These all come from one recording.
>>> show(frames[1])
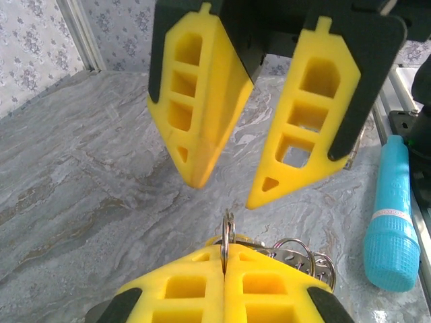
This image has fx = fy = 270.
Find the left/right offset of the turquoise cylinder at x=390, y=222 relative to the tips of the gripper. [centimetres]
right by 16.1 centimeters
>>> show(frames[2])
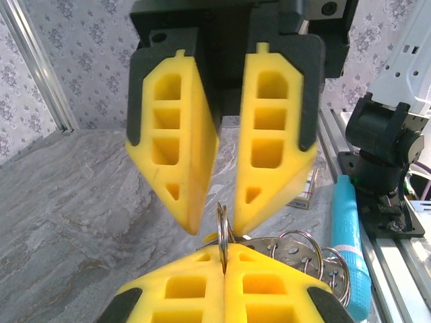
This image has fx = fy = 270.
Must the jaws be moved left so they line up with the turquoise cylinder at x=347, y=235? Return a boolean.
false
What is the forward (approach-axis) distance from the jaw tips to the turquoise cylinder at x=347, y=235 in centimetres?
approx. 17.8 centimeters
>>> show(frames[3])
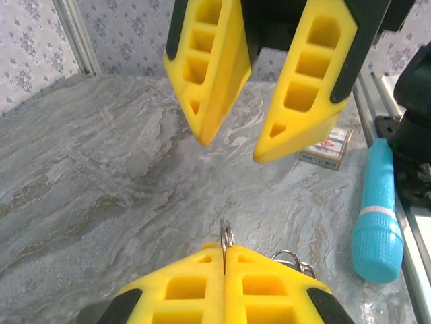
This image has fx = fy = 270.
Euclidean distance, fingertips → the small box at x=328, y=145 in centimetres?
approx. 34.4 centimeters
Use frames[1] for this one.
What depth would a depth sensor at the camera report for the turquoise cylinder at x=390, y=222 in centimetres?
approx. 25.0 centimeters
